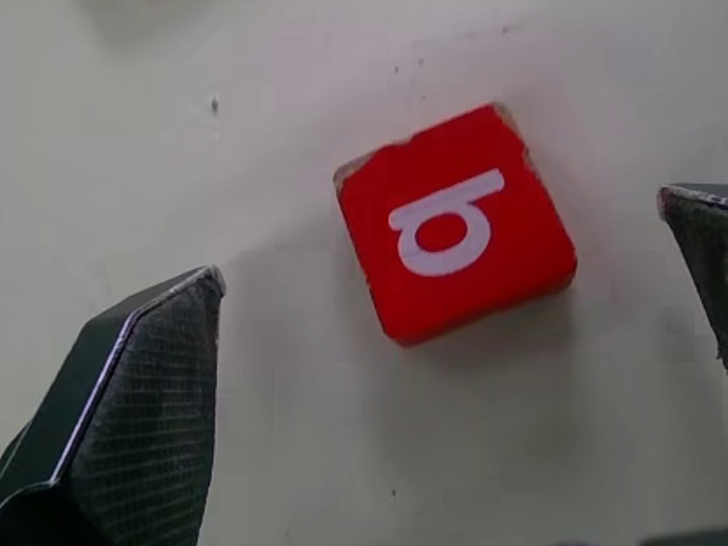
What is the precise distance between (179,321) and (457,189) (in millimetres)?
45

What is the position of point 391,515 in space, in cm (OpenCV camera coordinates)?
(0.4, 3.7, 10.7)

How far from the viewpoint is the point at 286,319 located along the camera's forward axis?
11.7cm

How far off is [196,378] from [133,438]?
0.060 ft

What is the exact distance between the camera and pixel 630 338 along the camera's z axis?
0.11 meters

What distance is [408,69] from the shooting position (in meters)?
0.12

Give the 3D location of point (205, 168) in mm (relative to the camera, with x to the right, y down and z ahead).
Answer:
(-29, -19, 128)

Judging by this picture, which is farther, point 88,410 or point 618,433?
point 618,433

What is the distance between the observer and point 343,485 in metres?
0.11

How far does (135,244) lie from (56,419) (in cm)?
6.3

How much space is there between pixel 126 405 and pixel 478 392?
57mm

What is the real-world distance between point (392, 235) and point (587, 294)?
0.03 m

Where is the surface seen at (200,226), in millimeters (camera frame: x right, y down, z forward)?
(-29, -8, 125)

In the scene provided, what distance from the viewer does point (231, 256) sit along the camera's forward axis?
0.402ft

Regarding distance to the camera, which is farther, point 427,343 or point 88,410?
point 427,343

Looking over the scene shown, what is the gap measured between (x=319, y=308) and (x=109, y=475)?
54mm

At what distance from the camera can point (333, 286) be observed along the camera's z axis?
0.387 feet

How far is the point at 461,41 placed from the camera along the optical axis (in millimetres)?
125

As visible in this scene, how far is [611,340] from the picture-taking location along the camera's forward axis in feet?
0.36

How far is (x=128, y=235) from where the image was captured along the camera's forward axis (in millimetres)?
126
